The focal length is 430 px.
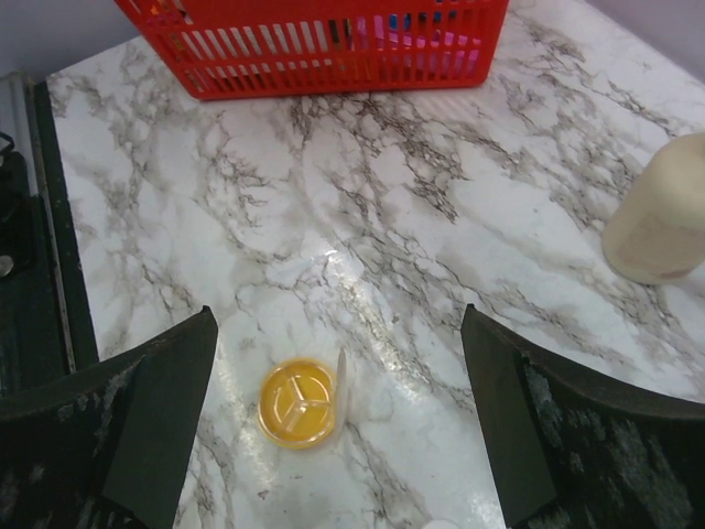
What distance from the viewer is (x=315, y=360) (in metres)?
0.377

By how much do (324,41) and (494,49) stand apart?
18.4 cm

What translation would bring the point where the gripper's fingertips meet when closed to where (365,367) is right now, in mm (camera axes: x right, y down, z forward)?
(15, 69, 234)

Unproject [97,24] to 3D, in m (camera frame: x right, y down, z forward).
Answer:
(-0.395, -0.370, 0.654)

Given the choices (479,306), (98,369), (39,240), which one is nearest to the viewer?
(98,369)

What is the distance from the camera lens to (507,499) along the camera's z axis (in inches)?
4.27

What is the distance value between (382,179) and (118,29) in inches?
20.62

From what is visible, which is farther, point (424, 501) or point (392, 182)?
point (392, 182)

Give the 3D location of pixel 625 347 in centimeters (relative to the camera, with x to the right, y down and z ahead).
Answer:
(22.7, 6.8, 36.0)

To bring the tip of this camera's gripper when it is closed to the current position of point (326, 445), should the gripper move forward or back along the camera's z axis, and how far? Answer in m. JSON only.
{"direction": "forward", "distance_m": 0.209}

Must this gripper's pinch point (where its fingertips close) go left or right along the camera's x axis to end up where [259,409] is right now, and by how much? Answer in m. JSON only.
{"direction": "left", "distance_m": 0.075}

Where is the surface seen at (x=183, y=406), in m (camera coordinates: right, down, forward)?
(-0.048, 0.039, 0.121)

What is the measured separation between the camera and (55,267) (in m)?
0.486

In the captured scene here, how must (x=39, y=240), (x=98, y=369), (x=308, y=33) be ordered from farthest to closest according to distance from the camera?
(x=39, y=240) → (x=308, y=33) → (x=98, y=369)

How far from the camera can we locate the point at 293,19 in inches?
17.39

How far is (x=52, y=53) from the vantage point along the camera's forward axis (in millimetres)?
660

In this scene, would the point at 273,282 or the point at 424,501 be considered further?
the point at 273,282

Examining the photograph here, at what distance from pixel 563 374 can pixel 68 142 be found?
680mm

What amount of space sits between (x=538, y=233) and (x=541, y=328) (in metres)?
0.098

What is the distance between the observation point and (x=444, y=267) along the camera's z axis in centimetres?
41.7

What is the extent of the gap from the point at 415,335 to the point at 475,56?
317 mm

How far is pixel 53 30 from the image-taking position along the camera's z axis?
0.637 meters

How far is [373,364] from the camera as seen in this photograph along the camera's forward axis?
384mm

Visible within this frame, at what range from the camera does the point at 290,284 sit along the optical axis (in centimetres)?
43.2

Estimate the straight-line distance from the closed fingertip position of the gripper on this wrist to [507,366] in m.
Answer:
0.061

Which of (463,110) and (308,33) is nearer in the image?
(308,33)

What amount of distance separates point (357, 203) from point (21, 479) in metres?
0.418
